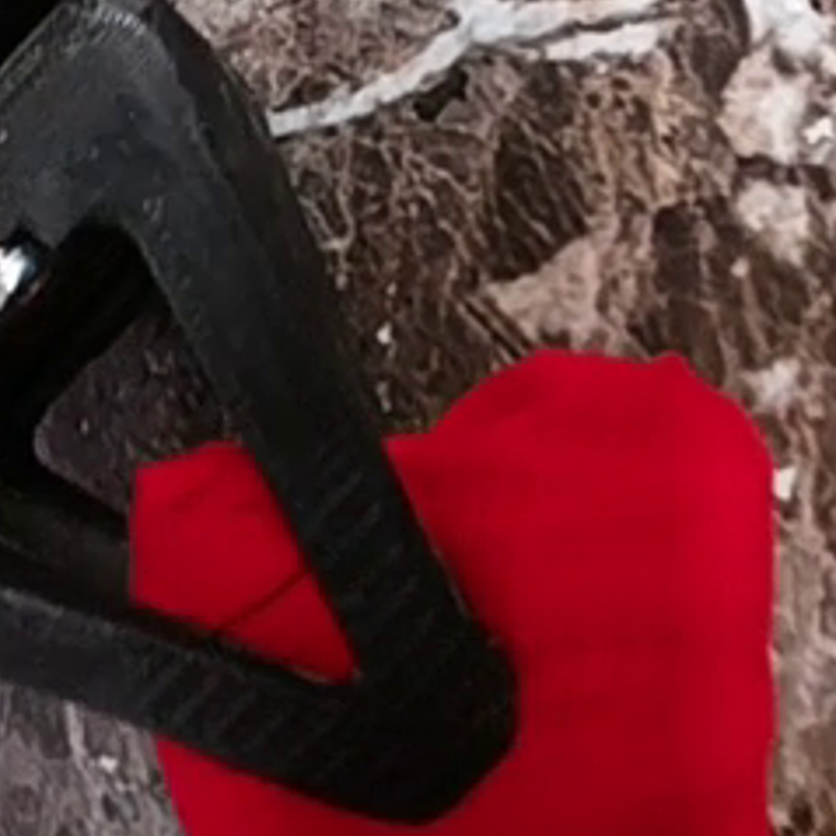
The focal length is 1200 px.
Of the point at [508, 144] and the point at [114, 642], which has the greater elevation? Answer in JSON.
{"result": "point at [114, 642]"}
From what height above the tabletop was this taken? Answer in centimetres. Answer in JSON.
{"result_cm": 13.7}
